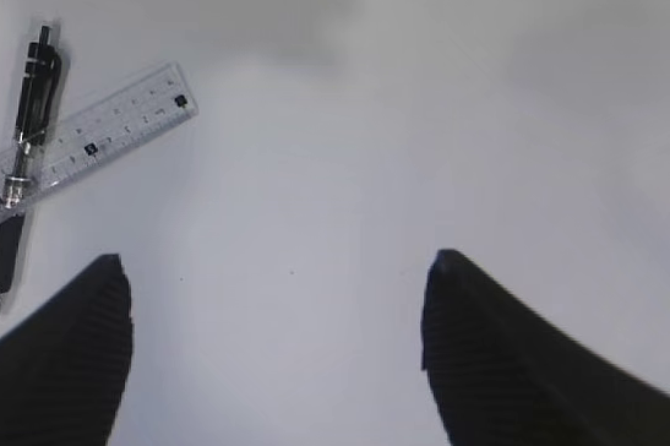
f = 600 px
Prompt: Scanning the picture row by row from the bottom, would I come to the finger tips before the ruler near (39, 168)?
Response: yes

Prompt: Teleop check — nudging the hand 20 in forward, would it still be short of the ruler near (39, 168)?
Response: no

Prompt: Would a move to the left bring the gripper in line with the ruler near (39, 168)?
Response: yes

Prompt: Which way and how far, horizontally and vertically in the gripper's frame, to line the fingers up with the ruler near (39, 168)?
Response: left: 4.4 in, then down: 2.4 in

